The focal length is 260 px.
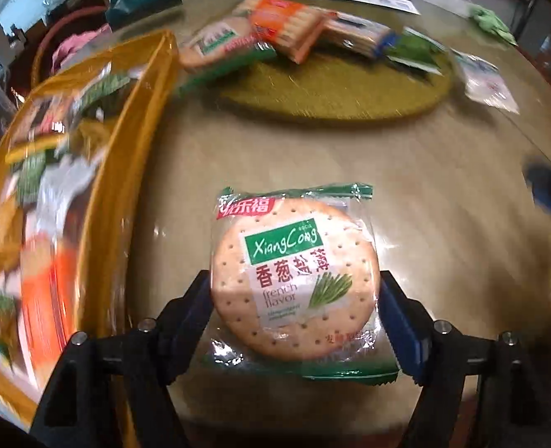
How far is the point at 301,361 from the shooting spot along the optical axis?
0.304ft

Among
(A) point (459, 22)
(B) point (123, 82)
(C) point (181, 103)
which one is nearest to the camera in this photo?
(B) point (123, 82)

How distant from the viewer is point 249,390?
0.125 meters

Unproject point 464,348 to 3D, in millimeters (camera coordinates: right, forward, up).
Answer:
(58, 56, -40)

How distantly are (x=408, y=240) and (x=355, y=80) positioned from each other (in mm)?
140

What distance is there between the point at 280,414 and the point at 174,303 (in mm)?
94

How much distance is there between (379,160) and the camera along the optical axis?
17.6 centimetres

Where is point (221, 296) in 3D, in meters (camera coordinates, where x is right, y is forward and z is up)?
(-0.022, 0.099, -0.029)

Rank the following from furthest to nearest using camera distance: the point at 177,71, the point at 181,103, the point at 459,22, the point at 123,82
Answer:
the point at 459,22 → the point at 181,103 → the point at 177,71 → the point at 123,82

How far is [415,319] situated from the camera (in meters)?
0.075

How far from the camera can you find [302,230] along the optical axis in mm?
105

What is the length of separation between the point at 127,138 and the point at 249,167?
0.294ft

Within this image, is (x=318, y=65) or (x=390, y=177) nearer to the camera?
(x=390, y=177)

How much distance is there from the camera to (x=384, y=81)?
7.32 inches

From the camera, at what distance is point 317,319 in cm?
9.5

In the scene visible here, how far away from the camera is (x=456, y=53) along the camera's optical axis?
18.1 cm

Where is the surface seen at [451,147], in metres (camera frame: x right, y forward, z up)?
(0.152, 0.176, 0.065)

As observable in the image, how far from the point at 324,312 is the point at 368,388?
0.242 ft

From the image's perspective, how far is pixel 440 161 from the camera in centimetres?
17.2

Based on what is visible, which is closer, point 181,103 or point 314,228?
point 314,228

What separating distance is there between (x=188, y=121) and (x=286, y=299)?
18.3cm

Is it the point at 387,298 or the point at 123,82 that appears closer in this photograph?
the point at 387,298

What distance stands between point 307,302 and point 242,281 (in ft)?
0.089
